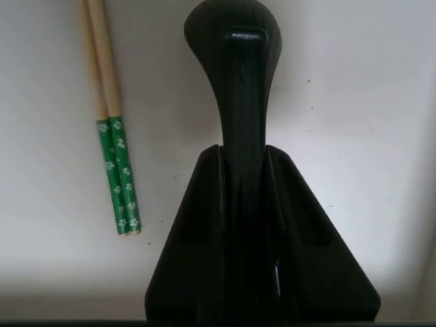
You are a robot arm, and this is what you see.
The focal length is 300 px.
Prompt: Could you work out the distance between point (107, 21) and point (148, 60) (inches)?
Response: 1.1 inches

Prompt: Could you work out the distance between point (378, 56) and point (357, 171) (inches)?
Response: 2.8 inches

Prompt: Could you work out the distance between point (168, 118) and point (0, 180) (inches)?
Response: 4.4 inches

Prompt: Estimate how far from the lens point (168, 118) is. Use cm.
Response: 17.7 centimeters

